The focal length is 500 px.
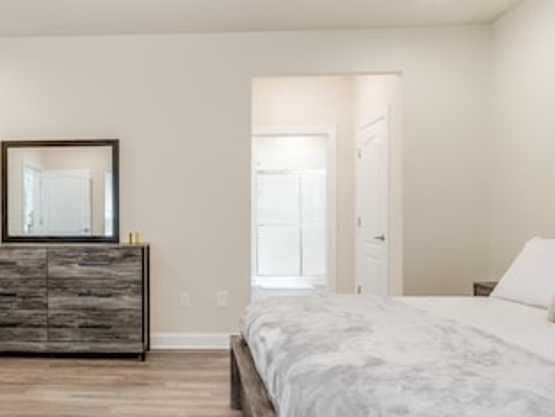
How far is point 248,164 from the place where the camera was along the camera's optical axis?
4175mm

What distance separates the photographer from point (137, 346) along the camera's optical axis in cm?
362

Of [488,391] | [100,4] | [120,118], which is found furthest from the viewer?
[120,118]

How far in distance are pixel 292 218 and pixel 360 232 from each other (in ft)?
9.81

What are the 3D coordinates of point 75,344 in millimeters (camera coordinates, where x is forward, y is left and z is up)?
(3538, 1547, -1047)

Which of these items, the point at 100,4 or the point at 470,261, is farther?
the point at 470,261

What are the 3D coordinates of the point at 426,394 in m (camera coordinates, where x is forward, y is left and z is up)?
(1.36, -0.36, -0.48)

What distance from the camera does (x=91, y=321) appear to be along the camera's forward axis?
3.58 m

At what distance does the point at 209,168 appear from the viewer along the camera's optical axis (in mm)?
4146

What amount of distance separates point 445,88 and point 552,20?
33.8 inches

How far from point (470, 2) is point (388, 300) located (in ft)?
7.68

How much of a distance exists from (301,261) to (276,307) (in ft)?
19.0

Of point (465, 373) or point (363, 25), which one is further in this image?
point (363, 25)

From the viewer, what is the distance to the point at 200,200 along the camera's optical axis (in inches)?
163

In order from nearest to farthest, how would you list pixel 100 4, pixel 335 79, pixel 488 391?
pixel 488 391, pixel 100 4, pixel 335 79

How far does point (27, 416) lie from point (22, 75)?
279cm

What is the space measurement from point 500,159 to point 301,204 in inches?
169

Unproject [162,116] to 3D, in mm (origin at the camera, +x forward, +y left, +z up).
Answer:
(4081, 983, 770)

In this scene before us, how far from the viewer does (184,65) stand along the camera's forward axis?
13.5 ft

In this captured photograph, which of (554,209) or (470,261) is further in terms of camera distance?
(470,261)

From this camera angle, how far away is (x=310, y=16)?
394 centimetres

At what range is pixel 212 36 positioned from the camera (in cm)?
415

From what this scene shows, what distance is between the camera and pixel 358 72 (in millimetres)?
4329
